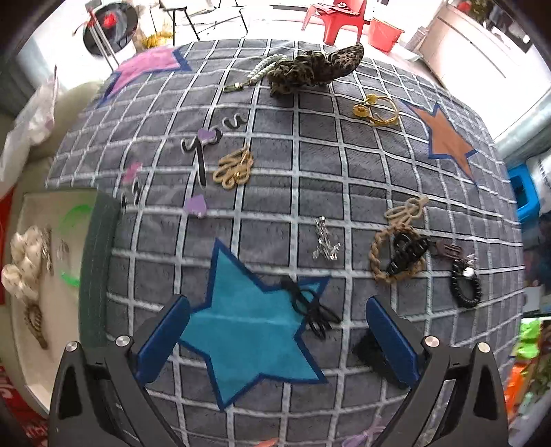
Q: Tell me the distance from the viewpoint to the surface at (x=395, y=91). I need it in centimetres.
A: 22.0 cm
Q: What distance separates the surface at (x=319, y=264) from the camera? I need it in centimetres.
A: 15.5 cm
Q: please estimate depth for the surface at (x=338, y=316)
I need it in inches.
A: 5.8 in
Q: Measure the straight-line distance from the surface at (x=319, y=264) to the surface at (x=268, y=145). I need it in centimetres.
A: 11.1 cm
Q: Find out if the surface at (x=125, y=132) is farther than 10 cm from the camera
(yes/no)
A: yes
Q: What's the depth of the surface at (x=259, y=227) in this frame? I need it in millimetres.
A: 159 mm
